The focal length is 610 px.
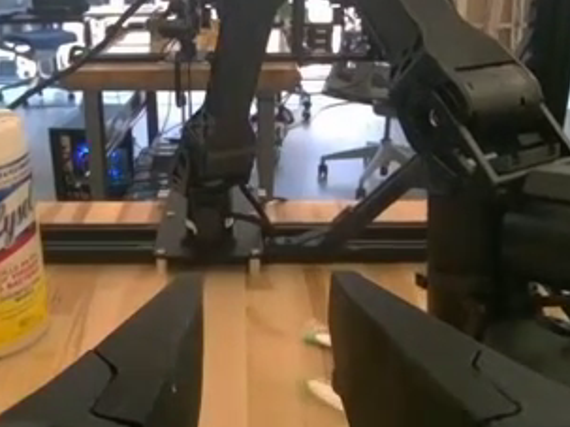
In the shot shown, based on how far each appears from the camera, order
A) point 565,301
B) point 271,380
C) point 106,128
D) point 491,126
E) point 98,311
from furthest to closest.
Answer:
point 106,128, point 98,311, point 271,380, point 491,126, point 565,301

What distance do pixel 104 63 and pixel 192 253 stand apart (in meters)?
1.473

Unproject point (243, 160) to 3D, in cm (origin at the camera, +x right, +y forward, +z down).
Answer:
(-4.7, 66.3, -5.8)

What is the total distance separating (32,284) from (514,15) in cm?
506.5

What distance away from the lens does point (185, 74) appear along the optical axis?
1.851 m

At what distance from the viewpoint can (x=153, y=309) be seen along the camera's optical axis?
87 mm

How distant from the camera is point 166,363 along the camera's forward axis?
69 millimetres

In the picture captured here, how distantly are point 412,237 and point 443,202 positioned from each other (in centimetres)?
38.5

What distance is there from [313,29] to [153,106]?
923 millimetres

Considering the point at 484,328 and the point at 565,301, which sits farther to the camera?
the point at 484,328

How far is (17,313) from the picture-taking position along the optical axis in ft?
1.750

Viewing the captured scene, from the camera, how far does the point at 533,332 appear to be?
365 millimetres

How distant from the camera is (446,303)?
0.379 metres

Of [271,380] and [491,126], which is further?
[271,380]

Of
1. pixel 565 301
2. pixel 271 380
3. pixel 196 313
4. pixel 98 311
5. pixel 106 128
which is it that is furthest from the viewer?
pixel 106 128

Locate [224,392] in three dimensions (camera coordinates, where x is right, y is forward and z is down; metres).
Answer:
(-0.052, 0.513, 0.148)

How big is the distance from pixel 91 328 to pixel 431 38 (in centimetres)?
41.5

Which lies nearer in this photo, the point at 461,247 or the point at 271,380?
the point at 461,247

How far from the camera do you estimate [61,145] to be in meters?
2.495

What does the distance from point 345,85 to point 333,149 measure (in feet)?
2.427

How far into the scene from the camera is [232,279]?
683 millimetres

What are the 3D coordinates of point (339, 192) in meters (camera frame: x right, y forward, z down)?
(0.263, 3.117, -0.108)

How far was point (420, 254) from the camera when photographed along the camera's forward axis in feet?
2.388
